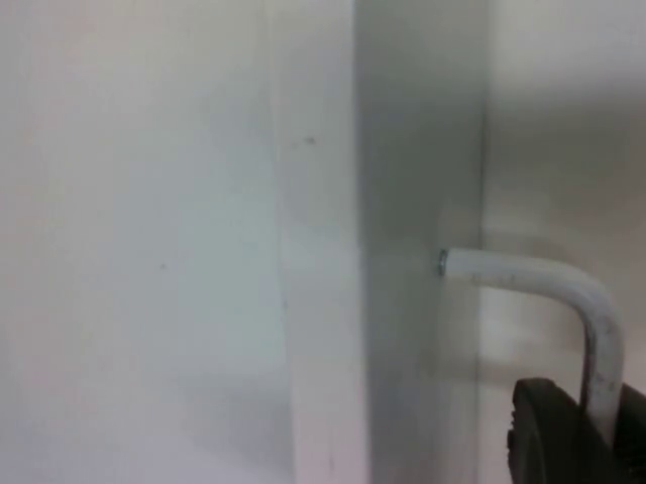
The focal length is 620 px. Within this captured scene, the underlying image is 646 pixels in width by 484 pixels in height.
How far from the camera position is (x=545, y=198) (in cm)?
13.2

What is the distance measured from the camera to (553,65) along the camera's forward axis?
12.7cm

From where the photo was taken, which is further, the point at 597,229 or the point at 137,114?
the point at 137,114

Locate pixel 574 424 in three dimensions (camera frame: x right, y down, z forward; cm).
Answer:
(3.9, 2.7, 9.8)

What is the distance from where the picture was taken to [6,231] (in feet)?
0.740

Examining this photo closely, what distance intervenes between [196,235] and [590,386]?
117 millimetres

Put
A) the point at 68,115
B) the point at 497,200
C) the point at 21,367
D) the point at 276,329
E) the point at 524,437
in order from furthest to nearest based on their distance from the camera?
the point at 21,367 > the point at 68,115 > the point at 276,329 > the point at 497,200 > the point at 524,437

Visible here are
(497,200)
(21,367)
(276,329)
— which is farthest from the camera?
(21,367)

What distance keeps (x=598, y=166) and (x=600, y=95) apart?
0.014 meters

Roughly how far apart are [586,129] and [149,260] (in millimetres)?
131

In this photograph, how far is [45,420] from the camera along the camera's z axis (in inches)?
9.43

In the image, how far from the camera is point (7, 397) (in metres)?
0.245

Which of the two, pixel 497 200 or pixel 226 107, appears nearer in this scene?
pixel 497 200

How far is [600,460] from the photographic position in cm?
8.7

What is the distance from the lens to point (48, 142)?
20.7 cm

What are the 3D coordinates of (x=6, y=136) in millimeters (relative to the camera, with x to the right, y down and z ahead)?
(-110, -40, 216)

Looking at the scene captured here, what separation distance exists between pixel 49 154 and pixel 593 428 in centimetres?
18.4

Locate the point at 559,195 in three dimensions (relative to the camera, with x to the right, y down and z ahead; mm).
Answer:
(49, -12, 131)

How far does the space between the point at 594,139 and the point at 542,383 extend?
0.050 meters

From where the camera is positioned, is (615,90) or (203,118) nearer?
(615,90)

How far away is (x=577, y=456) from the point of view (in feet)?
0.290

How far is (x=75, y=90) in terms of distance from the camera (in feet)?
0.645
